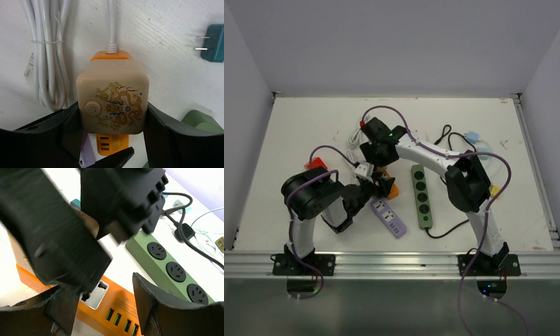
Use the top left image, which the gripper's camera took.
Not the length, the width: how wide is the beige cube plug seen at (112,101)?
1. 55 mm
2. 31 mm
1
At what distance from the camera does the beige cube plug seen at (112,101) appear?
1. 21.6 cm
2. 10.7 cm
2
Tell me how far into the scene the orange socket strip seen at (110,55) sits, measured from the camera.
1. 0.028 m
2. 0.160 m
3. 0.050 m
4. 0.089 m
2
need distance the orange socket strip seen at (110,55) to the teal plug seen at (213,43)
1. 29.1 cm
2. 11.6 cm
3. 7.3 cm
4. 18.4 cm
2
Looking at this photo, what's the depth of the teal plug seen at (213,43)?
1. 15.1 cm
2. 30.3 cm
1
